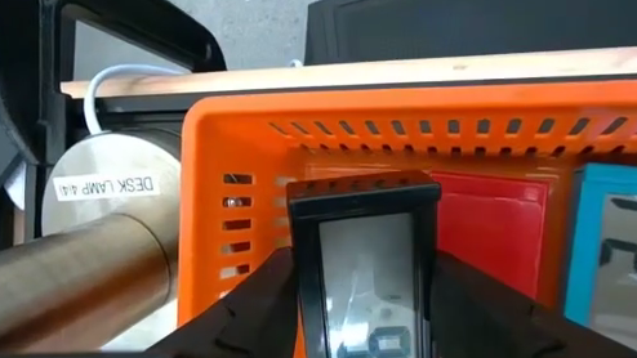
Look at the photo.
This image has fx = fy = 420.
What distance separates the point at 79,321 from the point at 17,227 (inches)? Tell me briefly. Answer: roughly 4.7 inches
Give the depth of the point at 335,34 relative to the camera. I need it in inches. Tell me briefly. Answer: 18.7 inches from the camera.
What is the depth value of the point at 341,117 (inches)? Tell me briefly. Answer: Close to 4.0 inches.
